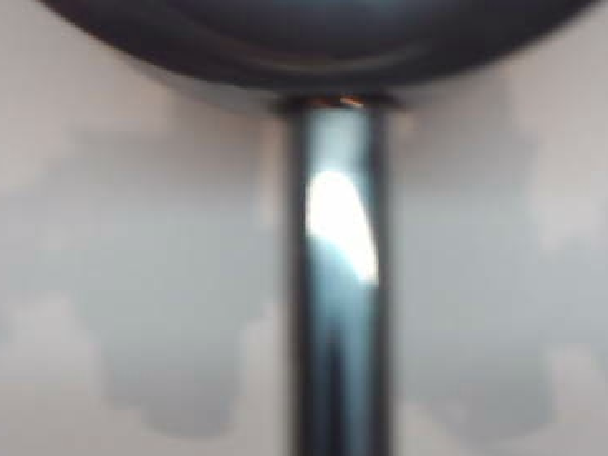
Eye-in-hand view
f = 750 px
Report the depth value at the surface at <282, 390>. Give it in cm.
Maybe 18.6 centimetres.

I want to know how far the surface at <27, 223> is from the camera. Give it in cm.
It's about 18.1 centimetres away.

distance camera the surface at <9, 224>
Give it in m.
Close to 0.181 metres.

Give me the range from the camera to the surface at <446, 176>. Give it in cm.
Looks like 17.3 centimetres.

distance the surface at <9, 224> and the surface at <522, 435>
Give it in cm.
Looks like 13.5 centimetres.

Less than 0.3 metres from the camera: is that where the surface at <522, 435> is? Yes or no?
Yes

